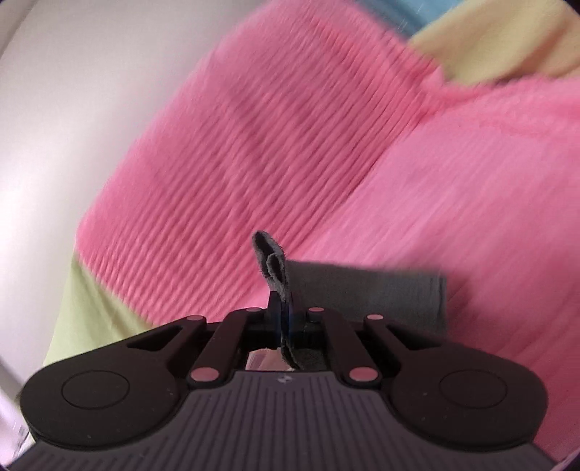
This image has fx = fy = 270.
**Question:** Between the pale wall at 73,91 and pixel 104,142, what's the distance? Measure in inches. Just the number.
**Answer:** 9.9

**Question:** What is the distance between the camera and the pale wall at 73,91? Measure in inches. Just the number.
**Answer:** 22.0

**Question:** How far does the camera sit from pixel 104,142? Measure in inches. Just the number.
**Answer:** 23.8

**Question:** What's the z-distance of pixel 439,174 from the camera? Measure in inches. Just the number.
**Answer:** 11.2

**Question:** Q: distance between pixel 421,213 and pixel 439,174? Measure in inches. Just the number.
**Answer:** 2.5

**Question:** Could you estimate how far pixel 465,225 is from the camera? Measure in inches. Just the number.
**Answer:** 8.0

